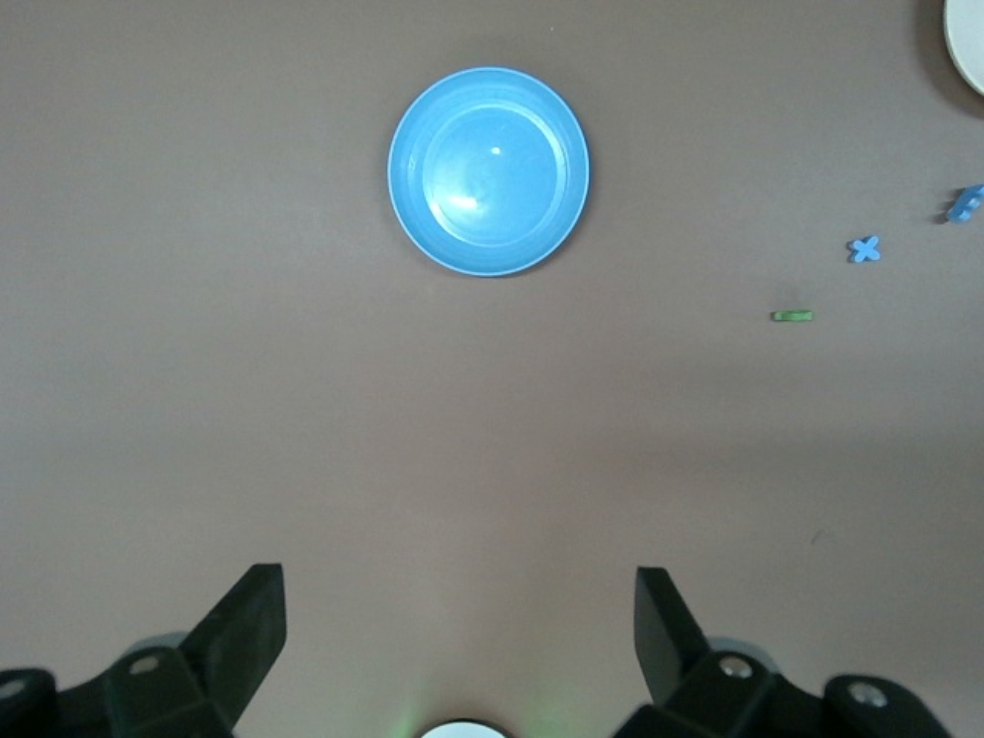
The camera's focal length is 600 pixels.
For the blue plate, the width is 19.8 cm.
Relative to the camera, the blue plate sits at a depth of 60.2 cm.
